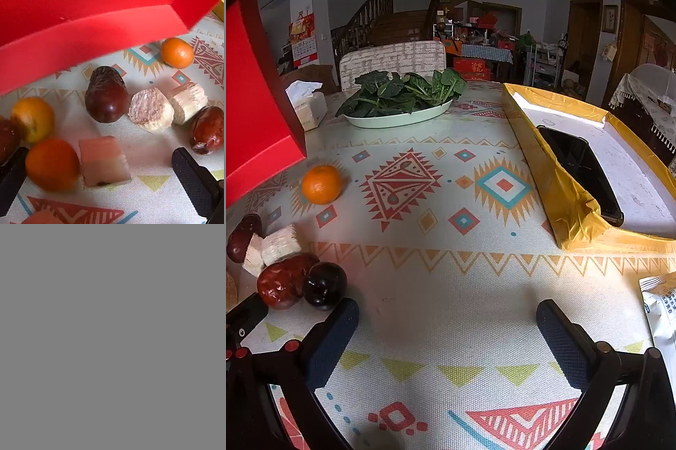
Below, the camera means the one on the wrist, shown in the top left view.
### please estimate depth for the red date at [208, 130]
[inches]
3.7

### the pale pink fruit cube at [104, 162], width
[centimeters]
2.4

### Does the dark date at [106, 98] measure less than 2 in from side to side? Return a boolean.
true

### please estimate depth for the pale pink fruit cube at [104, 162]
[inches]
3.2

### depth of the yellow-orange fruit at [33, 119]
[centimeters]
10.4

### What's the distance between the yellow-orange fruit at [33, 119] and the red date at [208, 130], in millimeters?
119

